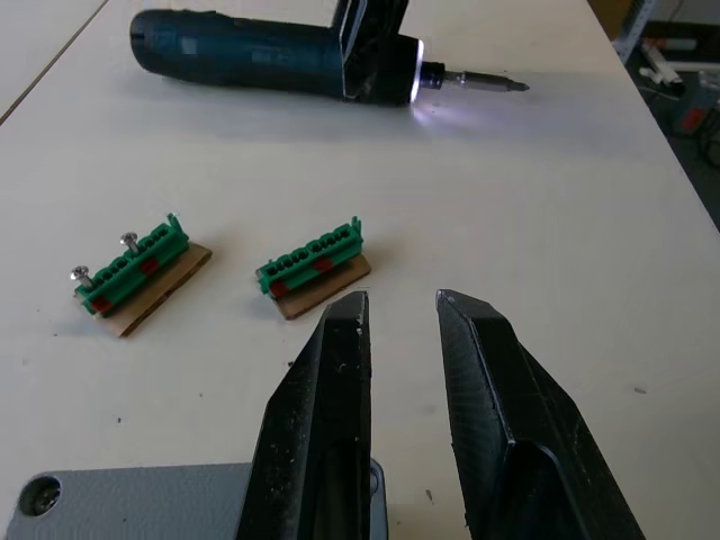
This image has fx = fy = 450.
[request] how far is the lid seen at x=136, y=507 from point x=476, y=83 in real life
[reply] ~28.6 cm
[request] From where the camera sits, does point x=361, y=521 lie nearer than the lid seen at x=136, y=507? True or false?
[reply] True
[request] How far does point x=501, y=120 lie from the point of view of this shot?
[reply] Looks like 27.7 cm.
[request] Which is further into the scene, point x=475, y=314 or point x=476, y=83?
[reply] Point x=476, y=83 is further away.
